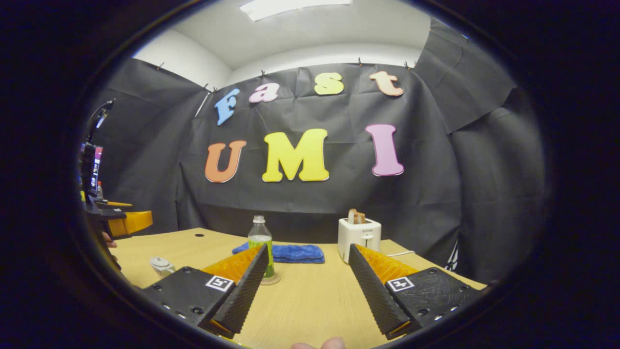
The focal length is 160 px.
(1) Next, the distance between the coaster at pixel (270, 280) and the point at (443, 214). Measure in inches. Just the number.
Solution: 32
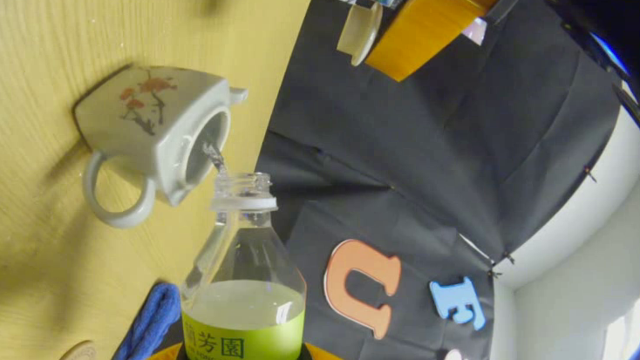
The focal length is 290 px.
(2) Next, the distance between the point at (27, 143) and the point at (331, 76). Measure in inches. Just the number.
Solution: 38
